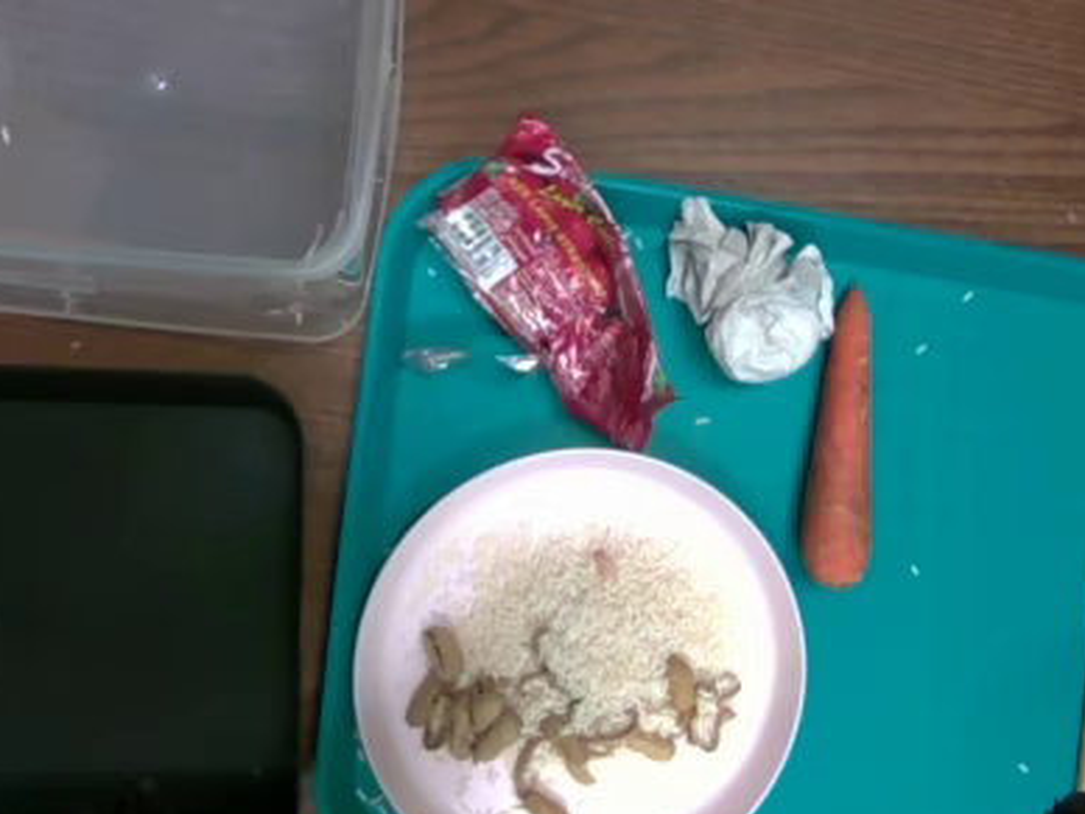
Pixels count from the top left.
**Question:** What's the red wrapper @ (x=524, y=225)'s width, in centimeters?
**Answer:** about 5.7 cm

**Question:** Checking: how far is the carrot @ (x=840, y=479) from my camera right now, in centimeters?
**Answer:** about 38.3 cm

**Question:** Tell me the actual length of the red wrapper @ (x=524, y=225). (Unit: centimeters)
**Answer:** about 12.0 cm

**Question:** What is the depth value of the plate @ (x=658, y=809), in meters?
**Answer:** about 0.391 m

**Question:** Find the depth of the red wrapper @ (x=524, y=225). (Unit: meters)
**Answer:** about 0.367 m

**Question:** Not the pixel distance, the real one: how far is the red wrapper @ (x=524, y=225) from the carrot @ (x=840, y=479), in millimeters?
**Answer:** about 167 mm

